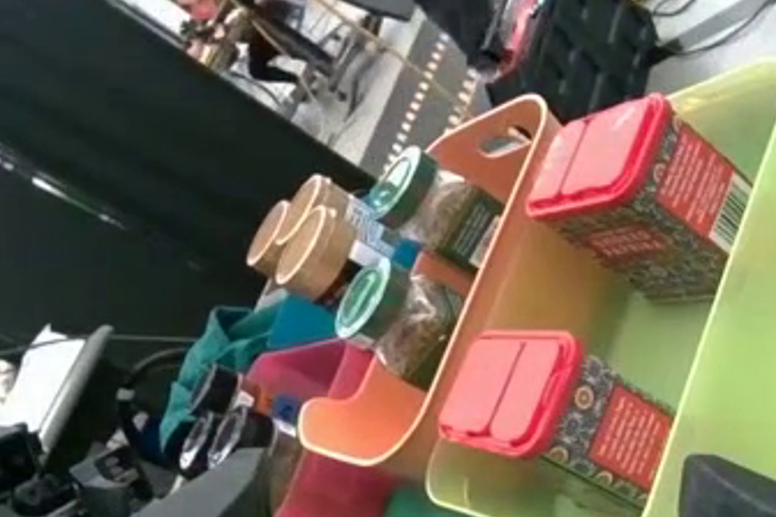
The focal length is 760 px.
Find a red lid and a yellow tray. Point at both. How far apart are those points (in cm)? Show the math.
Red lid: pixel (523, 363), depth ≈ 27.5 cm
Yellow tray: pixel (721, 354), depth ≈ 23.0 cm
Offset across the image ≈ 5.4 cm
Depth offset = 27.5 - 23.0 = 4.5 cm
Distance = √(offset across the image² + depth offset²) = √(5.4² + 4.5²) = 7.0 cm
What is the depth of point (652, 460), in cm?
27.8
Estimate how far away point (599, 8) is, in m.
2.064
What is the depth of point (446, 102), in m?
3.432
